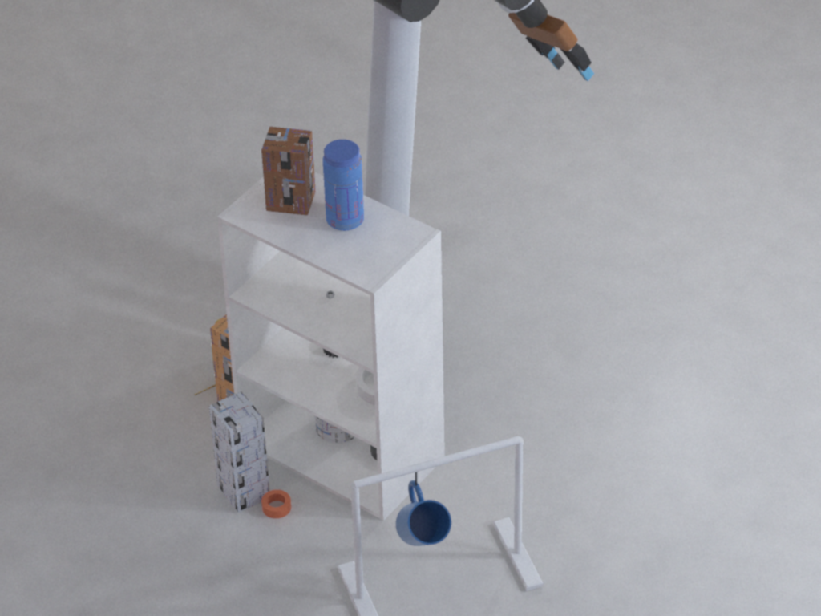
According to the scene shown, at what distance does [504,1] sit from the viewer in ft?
15.074

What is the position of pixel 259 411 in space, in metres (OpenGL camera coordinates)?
(-0.272, -0.185, -4.646)

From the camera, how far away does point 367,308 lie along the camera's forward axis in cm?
436.6

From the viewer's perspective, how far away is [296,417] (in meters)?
4.681

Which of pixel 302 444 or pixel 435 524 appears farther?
pixel 302 444

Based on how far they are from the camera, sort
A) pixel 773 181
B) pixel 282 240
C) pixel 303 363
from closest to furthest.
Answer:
pixel 282 240 < pixel 303 363 < pixel 773 181

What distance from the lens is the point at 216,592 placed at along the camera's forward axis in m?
4.397

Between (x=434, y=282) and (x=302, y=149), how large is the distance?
0.321 metres

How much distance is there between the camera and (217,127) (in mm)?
5295

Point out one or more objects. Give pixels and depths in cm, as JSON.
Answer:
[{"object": "jar", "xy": [343, 184], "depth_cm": 416.5}]

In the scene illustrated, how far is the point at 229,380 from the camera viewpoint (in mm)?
4610

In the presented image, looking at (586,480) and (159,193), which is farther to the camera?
(159,193)

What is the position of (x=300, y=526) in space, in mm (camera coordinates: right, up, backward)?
(-192, -381, -4501)

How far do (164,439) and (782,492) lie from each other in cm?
110.7

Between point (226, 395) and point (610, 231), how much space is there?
2.877ft

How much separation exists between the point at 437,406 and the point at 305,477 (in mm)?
280

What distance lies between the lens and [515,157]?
5.206 metres

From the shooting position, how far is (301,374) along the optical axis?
14.786 feet
